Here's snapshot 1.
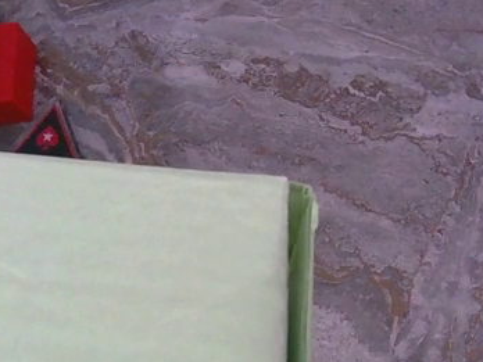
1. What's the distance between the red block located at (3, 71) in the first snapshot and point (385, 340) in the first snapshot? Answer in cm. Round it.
About 29 cm, straight-line.
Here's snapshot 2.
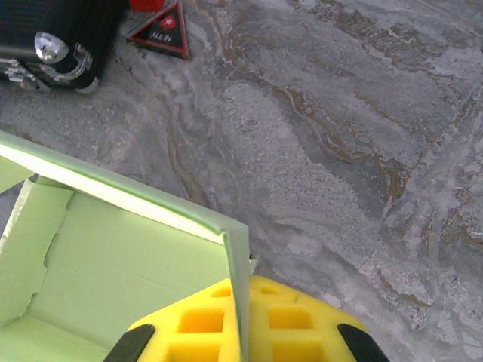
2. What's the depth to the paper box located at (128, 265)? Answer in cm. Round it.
Depth: 22 cm.
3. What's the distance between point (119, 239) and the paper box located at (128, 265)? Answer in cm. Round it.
approx 2 cm
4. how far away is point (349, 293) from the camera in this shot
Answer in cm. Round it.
It's 21 cm away.
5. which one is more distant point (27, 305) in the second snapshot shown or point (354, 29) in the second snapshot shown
Point (354, 29) in the second snapshot shown is the more distant one.
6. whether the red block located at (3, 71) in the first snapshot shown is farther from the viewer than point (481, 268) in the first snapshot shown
Yep.
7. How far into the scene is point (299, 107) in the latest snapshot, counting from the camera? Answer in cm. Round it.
Estimated at 25 cm.
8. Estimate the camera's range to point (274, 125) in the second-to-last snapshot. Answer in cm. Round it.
Roughly 36 cm.
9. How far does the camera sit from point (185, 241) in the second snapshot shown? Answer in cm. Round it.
About 22 cm from the camera.
